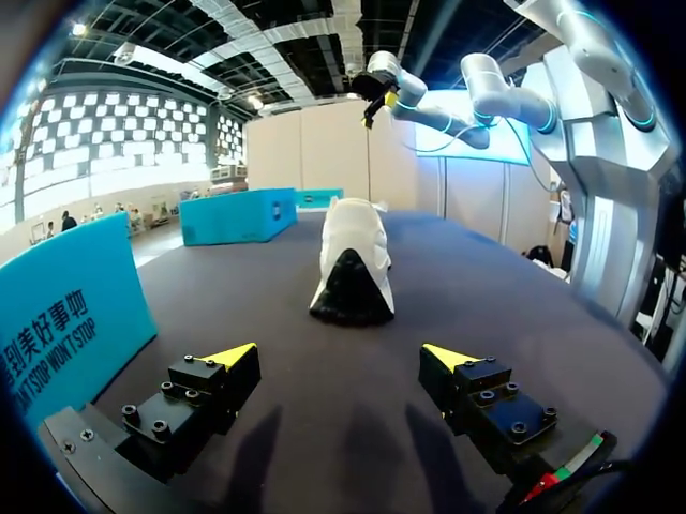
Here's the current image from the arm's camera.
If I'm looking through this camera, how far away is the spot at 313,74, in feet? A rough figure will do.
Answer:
16 ft, roughly.
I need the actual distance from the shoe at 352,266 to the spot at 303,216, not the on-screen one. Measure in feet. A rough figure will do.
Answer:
Just about 3 ft.
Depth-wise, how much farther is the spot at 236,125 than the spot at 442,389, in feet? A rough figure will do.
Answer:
21 ft, approximately.
